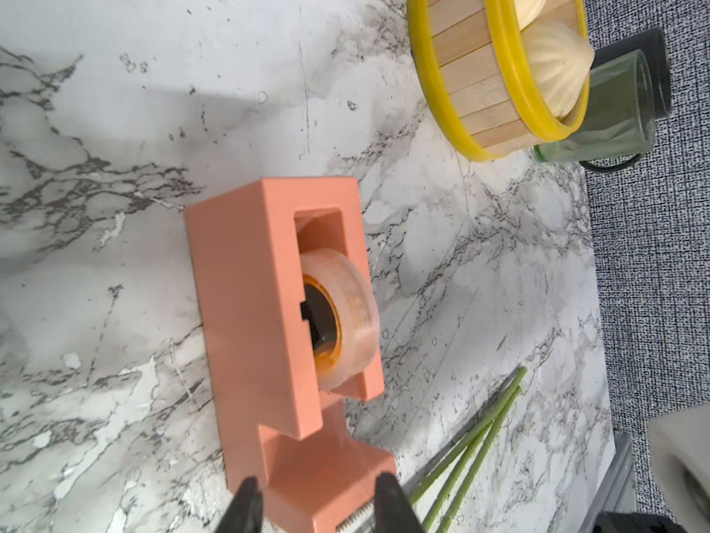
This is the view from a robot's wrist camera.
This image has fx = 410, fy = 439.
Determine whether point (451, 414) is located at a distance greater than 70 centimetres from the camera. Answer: no
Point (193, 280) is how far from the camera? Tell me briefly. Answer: Approximately 15.5 centimetres.
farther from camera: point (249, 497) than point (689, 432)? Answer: no
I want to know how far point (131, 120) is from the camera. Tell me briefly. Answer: 13.8 centimetres or so.
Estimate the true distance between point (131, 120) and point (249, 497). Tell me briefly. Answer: About 12.4 centimetres apart.
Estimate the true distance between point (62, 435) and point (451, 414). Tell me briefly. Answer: ~24.4 centimetres
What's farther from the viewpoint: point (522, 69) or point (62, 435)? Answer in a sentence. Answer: Point (522, 69) lies farther out.
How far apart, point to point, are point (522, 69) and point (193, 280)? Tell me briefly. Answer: Roughly 22.0 centimetres in a straight line.
